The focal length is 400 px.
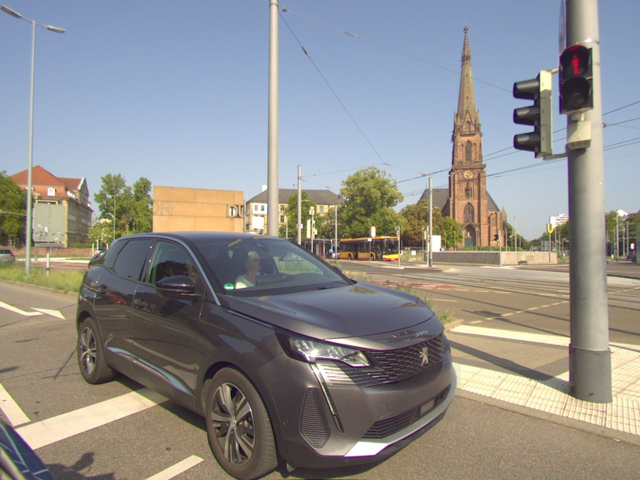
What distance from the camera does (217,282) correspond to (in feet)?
15.1

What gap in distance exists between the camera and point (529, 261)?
141ft

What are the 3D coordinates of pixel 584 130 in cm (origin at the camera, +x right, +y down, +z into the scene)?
(242, -98, 363)

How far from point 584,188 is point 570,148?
40 cm

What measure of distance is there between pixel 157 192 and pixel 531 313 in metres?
38.3

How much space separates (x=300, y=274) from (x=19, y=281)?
1662 centimetres

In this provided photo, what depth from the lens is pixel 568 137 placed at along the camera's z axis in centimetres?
386

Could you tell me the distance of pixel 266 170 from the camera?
29.4 ft

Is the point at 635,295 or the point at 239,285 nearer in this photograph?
the point at 239,285

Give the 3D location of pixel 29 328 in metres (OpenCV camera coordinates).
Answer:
(-5.32, 1.57, 7.35)

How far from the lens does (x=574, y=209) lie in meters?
3.77

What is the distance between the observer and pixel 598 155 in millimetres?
3621

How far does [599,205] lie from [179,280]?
4.15 m

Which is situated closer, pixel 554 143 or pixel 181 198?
pixel 554 143

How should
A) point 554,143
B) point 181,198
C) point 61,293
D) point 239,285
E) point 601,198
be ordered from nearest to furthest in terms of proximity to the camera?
point 601,198, point 554,143, point 239,285, point 61,293, point 181,198

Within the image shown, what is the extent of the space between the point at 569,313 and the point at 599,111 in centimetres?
716

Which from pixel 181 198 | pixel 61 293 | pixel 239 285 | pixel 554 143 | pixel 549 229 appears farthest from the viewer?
pixel 549 229

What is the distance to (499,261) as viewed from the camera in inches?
1651

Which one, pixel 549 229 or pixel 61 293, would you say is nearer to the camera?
pixel 61 293

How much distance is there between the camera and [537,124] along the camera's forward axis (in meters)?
4.11

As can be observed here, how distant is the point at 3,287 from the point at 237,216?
1113 inches

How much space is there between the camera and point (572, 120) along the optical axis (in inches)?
151

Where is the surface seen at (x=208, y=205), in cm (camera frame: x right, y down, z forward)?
(-1182, -354, 4239)
